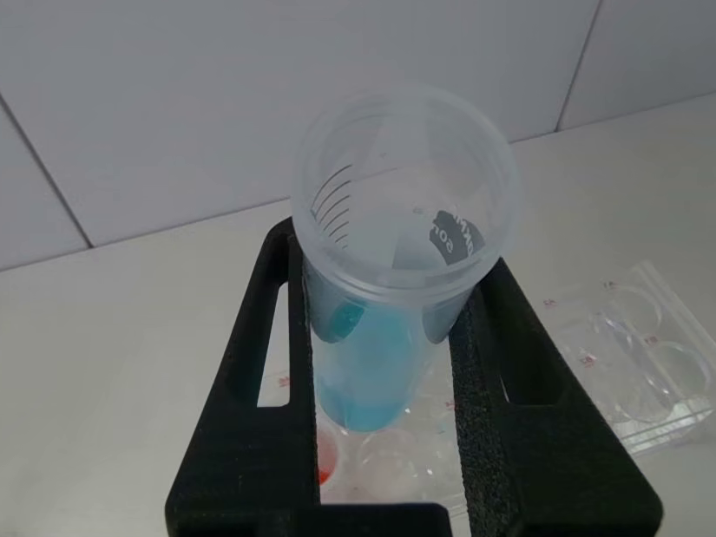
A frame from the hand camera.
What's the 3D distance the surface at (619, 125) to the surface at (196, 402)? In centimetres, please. 42.7 cm
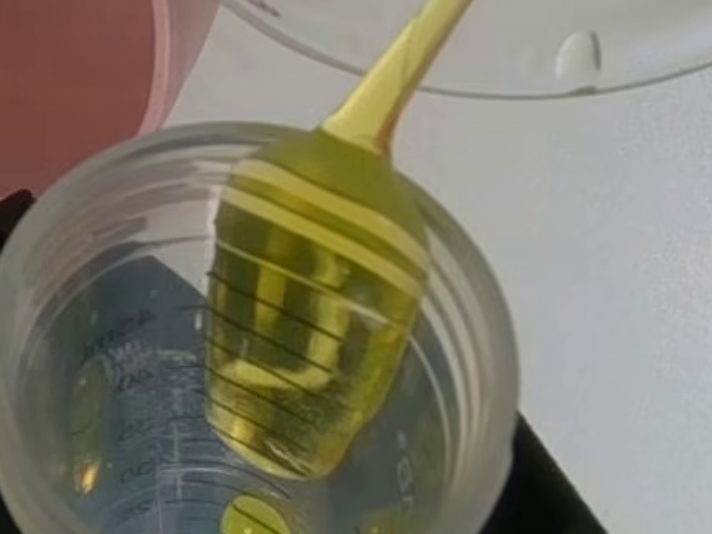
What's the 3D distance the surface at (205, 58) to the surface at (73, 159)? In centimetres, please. 8.7 cm
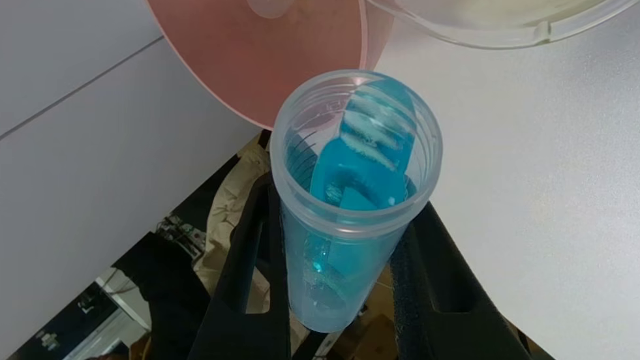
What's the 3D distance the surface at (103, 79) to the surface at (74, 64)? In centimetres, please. 3.9 cm
